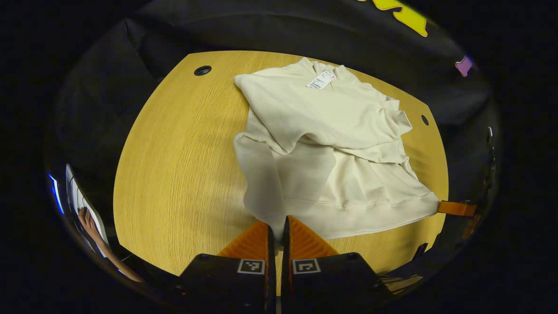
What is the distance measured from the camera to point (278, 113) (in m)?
0.222

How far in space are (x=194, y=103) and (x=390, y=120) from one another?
1.294 feet

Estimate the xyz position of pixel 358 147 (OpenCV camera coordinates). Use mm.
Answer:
(134, -18, 231)

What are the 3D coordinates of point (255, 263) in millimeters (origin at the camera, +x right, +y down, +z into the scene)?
(-14, 71, 67)

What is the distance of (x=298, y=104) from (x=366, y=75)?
0.873 feet

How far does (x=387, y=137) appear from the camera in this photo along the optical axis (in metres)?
0.249

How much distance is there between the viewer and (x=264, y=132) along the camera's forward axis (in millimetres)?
225

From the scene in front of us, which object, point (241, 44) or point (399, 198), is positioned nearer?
point (399, 198)

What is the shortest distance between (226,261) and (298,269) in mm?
42

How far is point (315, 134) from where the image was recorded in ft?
0.691

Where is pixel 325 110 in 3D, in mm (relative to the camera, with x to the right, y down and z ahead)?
(79, -89, 239)

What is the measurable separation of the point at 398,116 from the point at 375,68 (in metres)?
0.169

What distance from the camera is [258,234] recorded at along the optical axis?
0.116 metres

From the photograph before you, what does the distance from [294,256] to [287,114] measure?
0.671 feet

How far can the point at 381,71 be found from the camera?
280 mm

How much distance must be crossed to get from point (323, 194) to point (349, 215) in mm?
55

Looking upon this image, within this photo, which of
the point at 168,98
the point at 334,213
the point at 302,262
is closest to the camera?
the point at 302,262

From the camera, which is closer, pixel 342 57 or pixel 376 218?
pixel 376 218

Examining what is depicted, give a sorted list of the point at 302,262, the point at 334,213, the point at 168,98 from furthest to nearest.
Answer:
the point at 168,98 > the point at 334,213 > the point at 302,262

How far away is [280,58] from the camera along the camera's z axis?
0.290 metres

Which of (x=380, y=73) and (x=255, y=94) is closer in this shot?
(x=255, y=94)

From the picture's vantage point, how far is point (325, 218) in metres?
0.187

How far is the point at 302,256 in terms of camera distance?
8.2 cm
